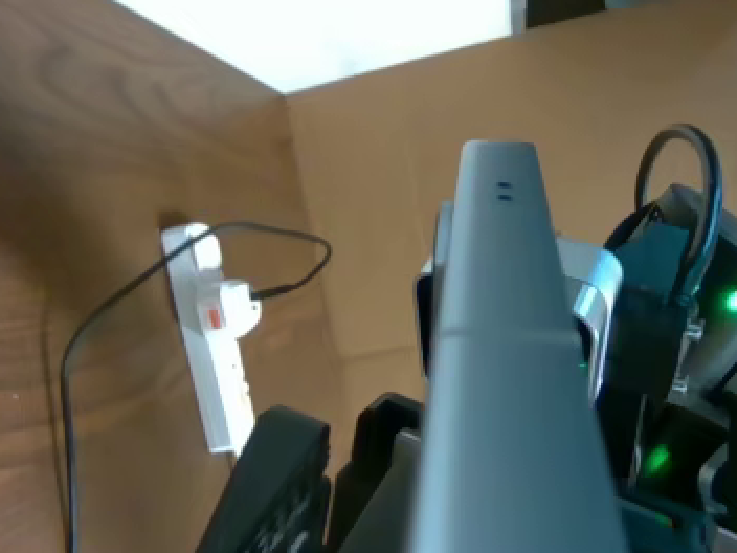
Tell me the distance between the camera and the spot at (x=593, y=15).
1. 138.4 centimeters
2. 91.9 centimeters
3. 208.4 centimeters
2
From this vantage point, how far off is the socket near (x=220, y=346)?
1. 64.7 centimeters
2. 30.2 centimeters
1
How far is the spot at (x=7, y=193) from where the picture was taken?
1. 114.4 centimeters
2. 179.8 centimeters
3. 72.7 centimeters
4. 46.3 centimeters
4
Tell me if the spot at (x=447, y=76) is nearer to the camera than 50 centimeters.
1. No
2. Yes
1
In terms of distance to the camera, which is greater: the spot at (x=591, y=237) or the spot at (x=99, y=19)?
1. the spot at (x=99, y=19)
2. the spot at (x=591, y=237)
2
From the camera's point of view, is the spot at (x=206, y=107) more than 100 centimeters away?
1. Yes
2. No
2
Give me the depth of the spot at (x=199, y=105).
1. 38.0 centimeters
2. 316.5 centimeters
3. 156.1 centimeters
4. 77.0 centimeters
4
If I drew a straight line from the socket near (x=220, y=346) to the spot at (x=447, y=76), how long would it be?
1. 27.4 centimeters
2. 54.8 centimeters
2
